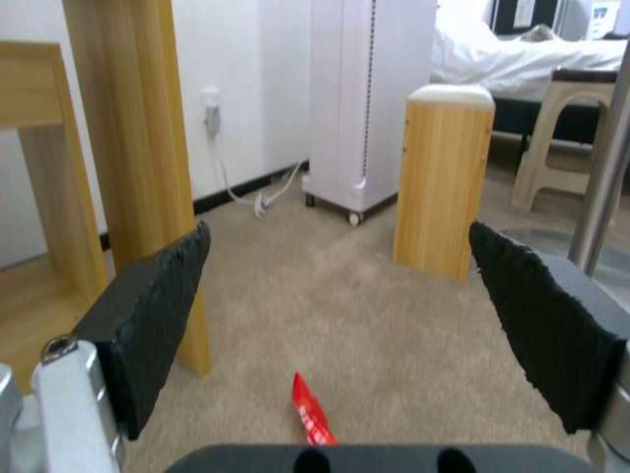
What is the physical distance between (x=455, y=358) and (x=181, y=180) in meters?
0.63

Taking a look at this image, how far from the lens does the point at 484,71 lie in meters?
1.89

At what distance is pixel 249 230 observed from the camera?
1.22 m

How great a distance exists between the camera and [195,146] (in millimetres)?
1292

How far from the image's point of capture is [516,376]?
2.154 feet

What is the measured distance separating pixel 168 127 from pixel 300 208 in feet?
2.98

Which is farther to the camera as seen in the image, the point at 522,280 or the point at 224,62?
the point at 224,62

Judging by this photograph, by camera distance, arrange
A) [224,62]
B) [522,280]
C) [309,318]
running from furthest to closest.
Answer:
[224,62] → [309,318] → [522,280]

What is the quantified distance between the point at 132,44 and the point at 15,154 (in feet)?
1.99

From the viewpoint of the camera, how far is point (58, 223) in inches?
26.72

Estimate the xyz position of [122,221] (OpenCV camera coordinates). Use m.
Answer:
(-0.435, -0.022, 0.709)

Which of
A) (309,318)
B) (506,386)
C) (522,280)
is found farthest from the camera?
(309,318)

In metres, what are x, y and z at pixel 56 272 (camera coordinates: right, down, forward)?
(-0.642, 0.071, 0.778)

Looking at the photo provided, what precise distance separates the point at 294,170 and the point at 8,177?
1178mm

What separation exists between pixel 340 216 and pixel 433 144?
506 mm

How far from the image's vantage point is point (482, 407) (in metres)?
0.60

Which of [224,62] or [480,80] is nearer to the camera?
[224,62]

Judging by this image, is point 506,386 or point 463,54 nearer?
point 506,386

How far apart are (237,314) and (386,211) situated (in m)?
0.77

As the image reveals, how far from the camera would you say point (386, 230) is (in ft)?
4.00

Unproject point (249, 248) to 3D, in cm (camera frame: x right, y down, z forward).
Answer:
(-23.3, 3.7, 110.3)

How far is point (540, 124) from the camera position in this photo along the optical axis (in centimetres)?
135.5

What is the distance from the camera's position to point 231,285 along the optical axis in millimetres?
929
